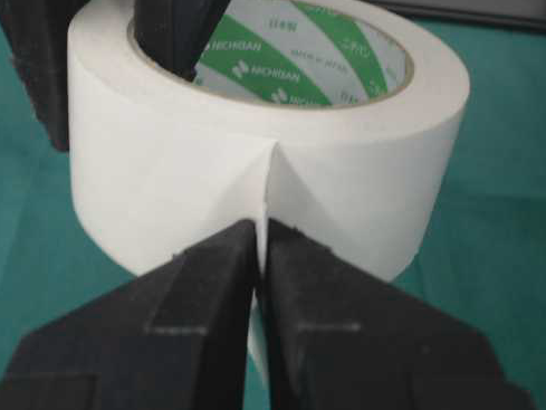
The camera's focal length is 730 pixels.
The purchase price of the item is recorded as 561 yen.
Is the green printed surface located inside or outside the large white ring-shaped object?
Inside

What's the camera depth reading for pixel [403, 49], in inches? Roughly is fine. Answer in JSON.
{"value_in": 8}

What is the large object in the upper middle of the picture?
A roll of white tape

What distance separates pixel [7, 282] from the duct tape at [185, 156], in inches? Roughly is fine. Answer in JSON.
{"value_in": 11}

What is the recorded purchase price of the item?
561 yen

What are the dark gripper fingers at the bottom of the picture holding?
The pinched end of the tape

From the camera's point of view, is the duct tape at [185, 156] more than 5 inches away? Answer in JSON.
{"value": true}

